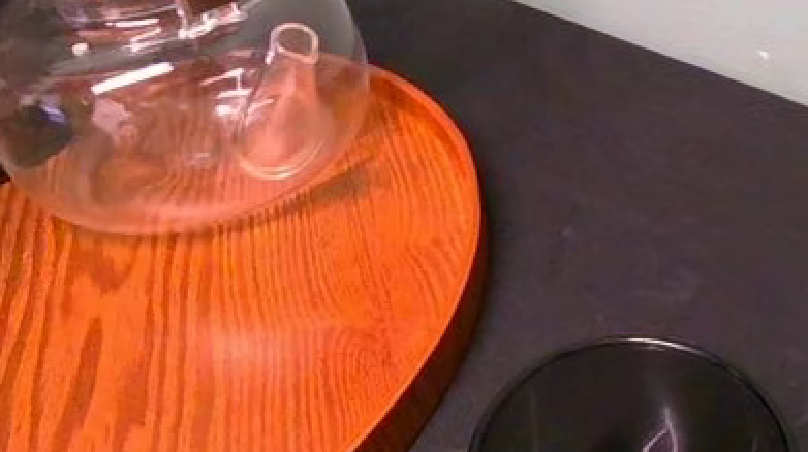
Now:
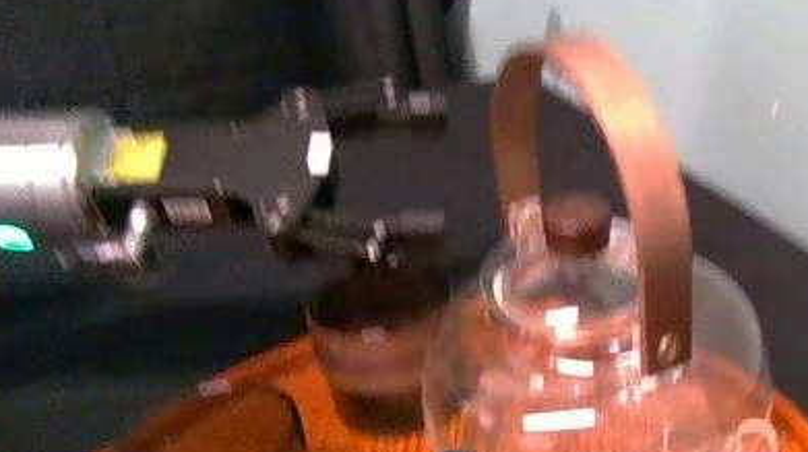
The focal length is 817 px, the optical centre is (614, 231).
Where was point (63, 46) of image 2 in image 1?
out of view
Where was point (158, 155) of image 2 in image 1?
out of view
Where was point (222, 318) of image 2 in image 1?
out of view
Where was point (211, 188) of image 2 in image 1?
out of view
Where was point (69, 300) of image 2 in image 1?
out of view
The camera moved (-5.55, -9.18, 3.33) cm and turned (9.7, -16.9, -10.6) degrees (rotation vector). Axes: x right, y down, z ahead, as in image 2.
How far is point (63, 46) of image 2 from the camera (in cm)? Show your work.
Match in image 1: out of view, so can't triangulate
Depth ≈ 84.7 cm
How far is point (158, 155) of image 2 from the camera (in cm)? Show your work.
Match in image 1: out of view, so can't triangulate
Depth ≈ 36.6 cm
